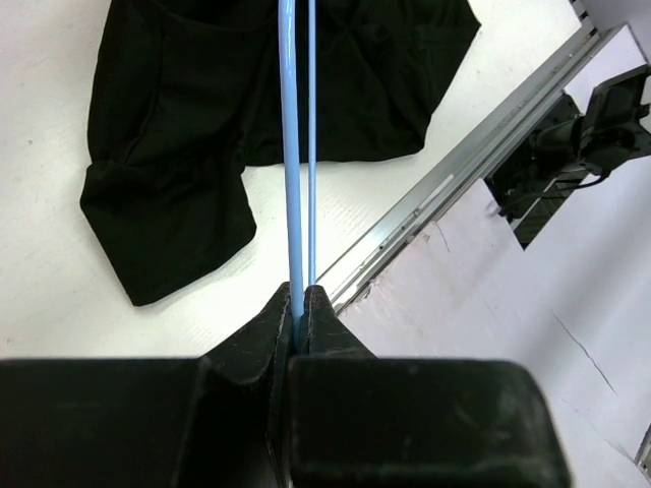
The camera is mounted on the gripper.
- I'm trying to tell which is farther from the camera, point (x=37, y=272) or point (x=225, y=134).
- point (x=225, y=134)
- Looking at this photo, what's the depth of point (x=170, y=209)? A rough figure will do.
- 340 mm
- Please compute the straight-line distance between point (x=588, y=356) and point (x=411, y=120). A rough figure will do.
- 431 mm
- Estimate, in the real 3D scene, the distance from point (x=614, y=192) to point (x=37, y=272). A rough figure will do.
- 733 mm
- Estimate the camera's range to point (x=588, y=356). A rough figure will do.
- 565 mm
